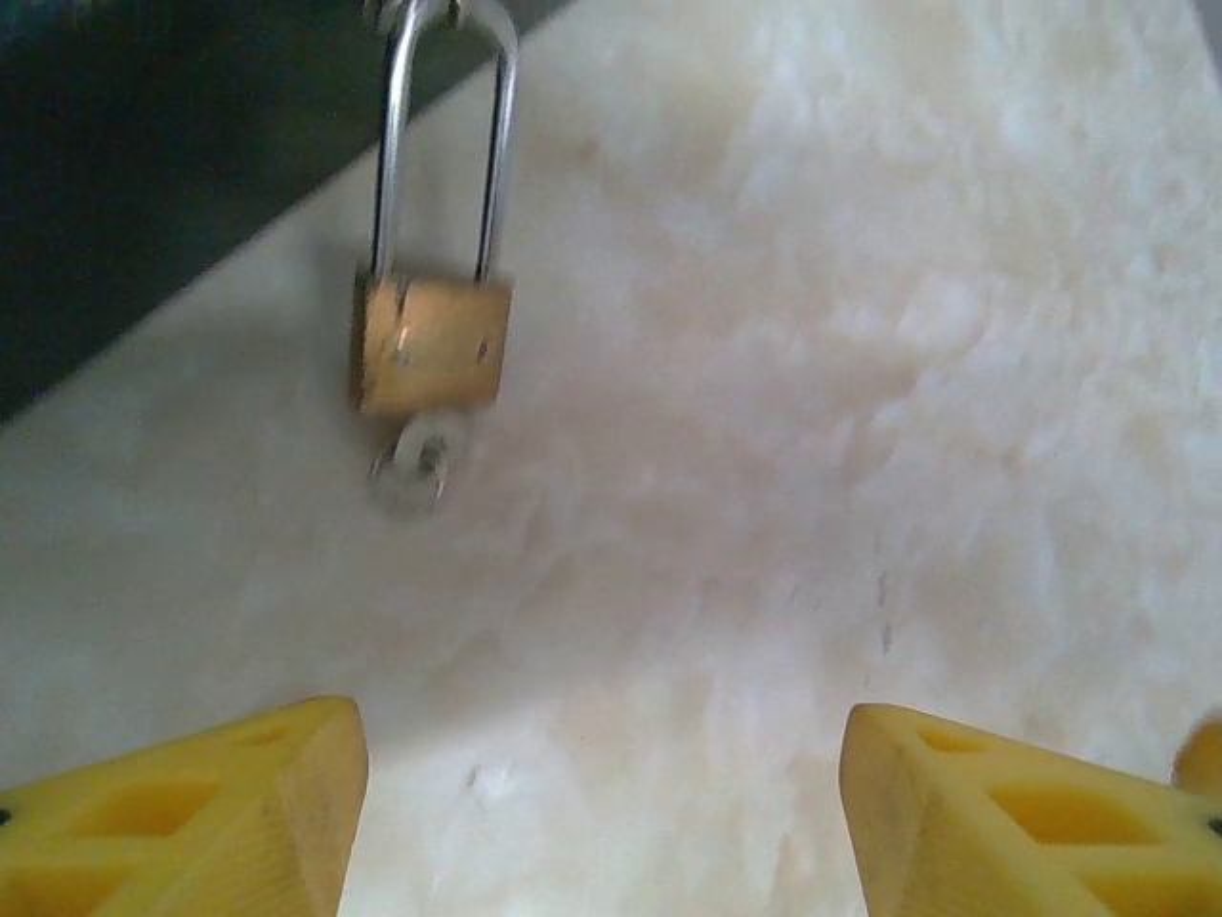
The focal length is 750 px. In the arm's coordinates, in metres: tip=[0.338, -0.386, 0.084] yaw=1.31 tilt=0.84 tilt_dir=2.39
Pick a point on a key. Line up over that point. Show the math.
Key: pixel (417, 465)
Spot straight below the gripper: (446, 709)
Offset right in the picture ≈ -0.009 m
Offset up in the picture ≈ 0.050 m
Picture right, in the arm's axes = (cos(yaw), sin(yaw)) = (cos(1.31), sin(1.31)) = (0.258, 0.966)
Picture up, in the arm's axes = (-sin(yaw), cos(yaw)) = (-0.966, 0.258)
Move = offset right × picture right + offset up × picture up = -0.009 × (0.258, 0.966) + 0.050 × (-0.966, 0.258) = (-0.051, 0.004) m
New position = tip + move = (0.338, -0.386) + (-0.051, 0.004) = (0.287, -0.382) m
Length of the move = √((-0.051)² + 0.004²) = 0.051 m
Lined up before the move (within 0.02 m)? 0.051 ≥ 0.02, so no
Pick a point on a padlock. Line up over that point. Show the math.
Padlock: pixel (432, 341)
Spot straight below the gripper: (446, 709)
Offset right in the picture ≈ -0.014 m
Offset up in the picture ≈ 0.068 m
Picture right, in the arm's axes = (cos(yaw), sin(yaw)) = (cos(1.31), sin(1.31)) = (0.258, 0.966)
Picture up, in the arm's axes = (-sin(yaw), cos(yaw)) = (-0.966, 0.258)
Move = offset right × picture right + offset up × picture up = -0.014 × (0.258, 0.966) + 0.068 × (-0.966, 0.258) = (-0.069, 0.004) m
New position = tip + move = (0.338, -0.386) + (-0.069, 0.004) = (0.269, -0.382) m
Length of the move = √((-0.069)² + 0.004²) = 0.069 m
Lined up before the move (within 0.02 m)? 0.069 ≥ 0.02, so no
